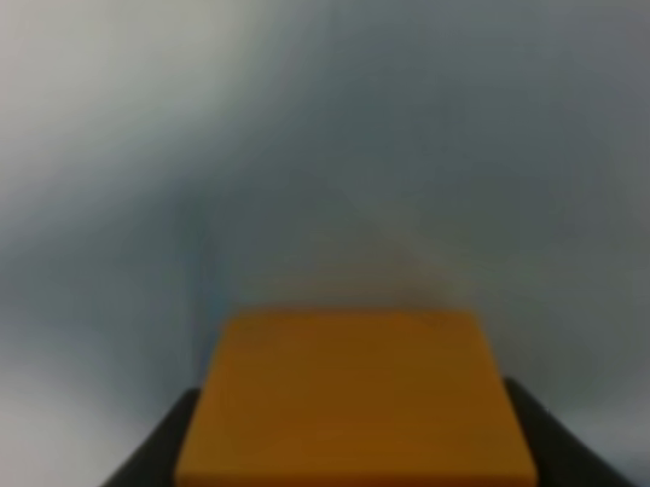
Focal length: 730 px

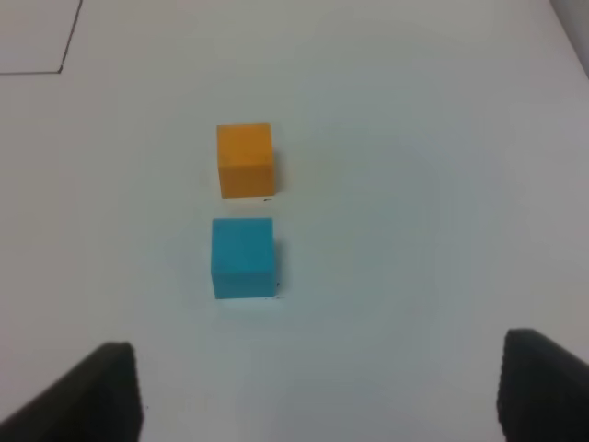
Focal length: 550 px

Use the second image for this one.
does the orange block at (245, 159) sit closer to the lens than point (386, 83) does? yes
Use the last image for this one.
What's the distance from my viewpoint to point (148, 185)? The depth is 0.45 meters.
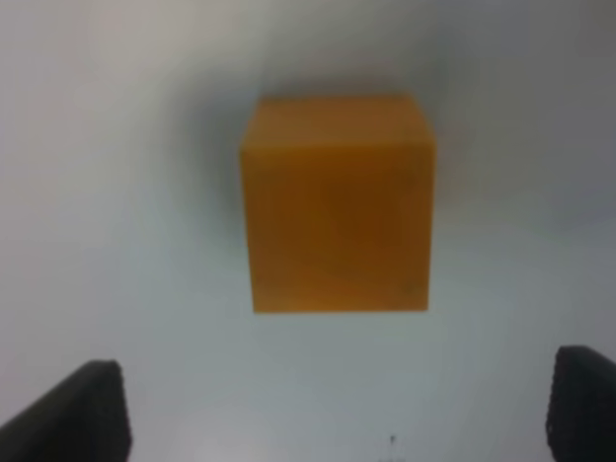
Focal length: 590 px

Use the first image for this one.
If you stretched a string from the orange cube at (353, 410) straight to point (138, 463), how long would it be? About 0.03 meters apart.
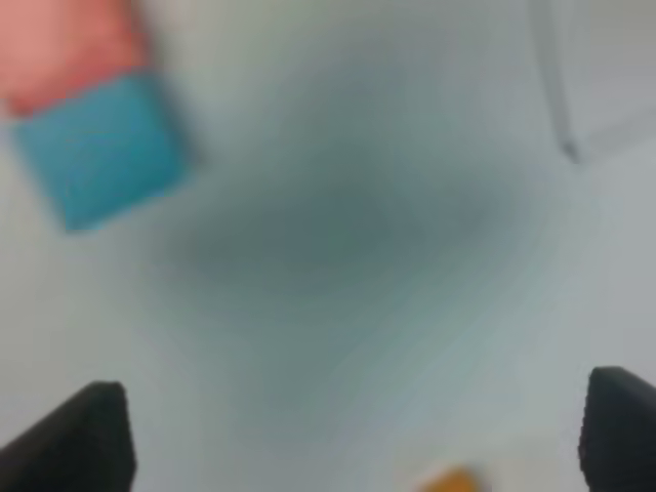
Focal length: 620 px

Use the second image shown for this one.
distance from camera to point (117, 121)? I'd estimate 0.49 meters.
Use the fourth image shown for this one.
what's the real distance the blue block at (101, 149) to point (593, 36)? Looks like 0.20 meters.
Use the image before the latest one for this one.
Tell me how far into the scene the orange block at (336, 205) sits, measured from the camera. 0.12 meters, roughly.
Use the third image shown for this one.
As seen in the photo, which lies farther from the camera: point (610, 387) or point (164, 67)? Point (164, 67), by depth.
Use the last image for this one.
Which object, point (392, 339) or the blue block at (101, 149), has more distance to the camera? point (392, 339)
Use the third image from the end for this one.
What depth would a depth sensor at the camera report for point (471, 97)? Maybe 0.51 meters.
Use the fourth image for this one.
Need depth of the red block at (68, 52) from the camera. I'd estimate 0.21 meters.
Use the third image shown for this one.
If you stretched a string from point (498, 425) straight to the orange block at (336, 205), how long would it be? ~0.10 meters
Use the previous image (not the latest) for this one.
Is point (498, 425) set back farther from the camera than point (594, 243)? yes
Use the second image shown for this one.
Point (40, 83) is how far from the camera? Roughly 0.52 meters from the viewpoint.
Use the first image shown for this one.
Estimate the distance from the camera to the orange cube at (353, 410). I'd say 0.10 meters.
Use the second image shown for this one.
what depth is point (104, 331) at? Close to 0.37 meters.
